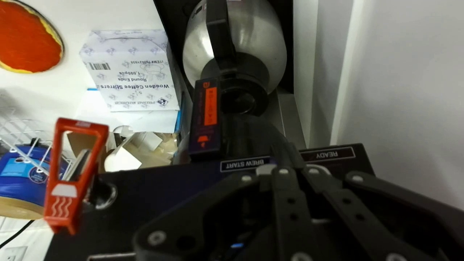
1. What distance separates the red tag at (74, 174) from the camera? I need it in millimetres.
Around 151 mm.
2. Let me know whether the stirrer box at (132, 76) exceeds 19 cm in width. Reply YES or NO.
NO.
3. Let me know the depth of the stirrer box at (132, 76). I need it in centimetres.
Around 48.3 cm.
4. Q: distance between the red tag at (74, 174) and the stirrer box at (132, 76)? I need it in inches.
Around 14.4 in.
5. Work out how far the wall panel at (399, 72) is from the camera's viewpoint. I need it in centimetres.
Around 26.1 cm.
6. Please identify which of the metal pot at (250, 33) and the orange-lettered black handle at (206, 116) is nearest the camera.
The orange-lettered black handle.
